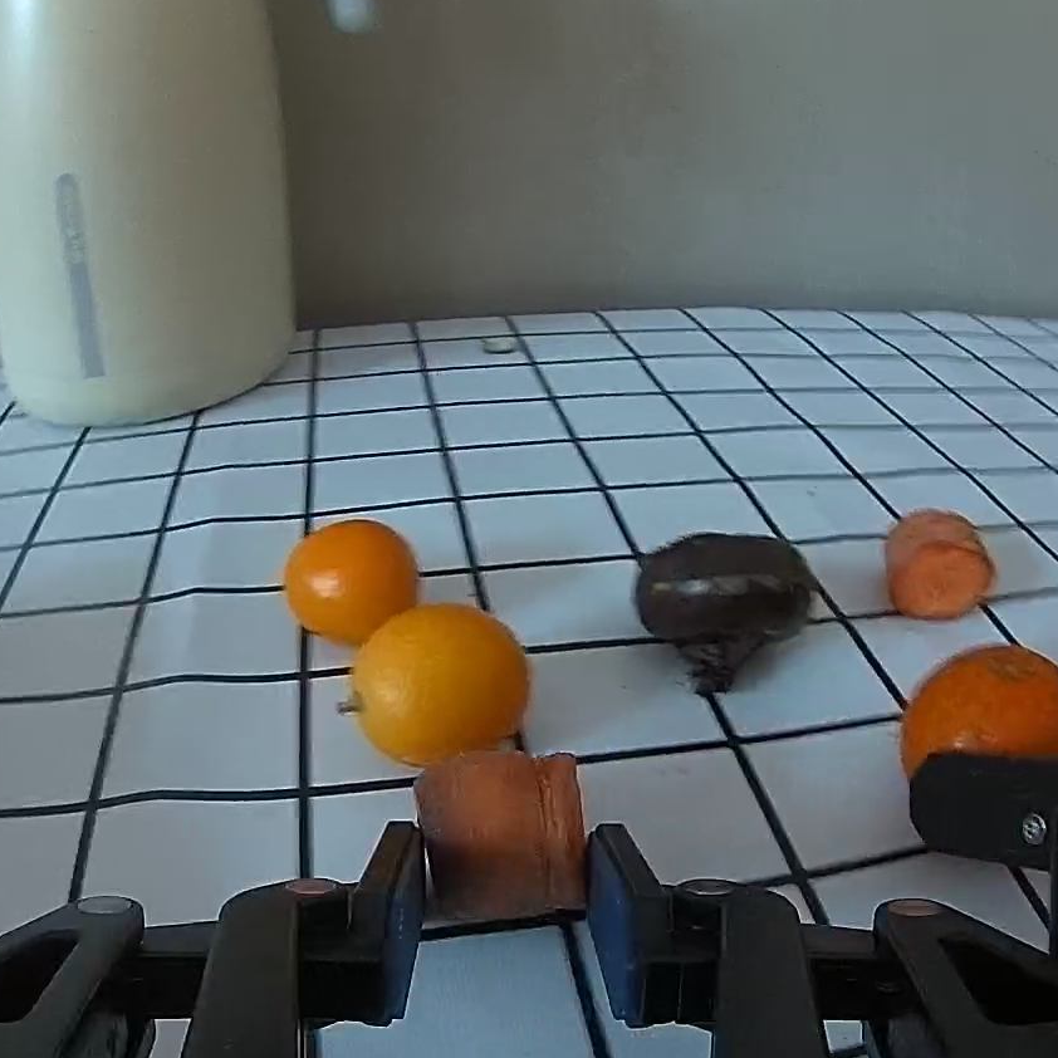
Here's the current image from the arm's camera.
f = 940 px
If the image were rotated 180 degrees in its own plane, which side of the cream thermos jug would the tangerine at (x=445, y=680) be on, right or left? left
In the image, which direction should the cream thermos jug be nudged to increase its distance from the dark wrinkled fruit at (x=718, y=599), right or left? left
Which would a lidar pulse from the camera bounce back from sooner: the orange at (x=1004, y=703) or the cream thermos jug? the orange
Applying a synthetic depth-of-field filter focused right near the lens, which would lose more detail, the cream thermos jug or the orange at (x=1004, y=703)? the cream thermos jug
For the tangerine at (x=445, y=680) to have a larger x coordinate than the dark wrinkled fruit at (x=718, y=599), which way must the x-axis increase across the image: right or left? left
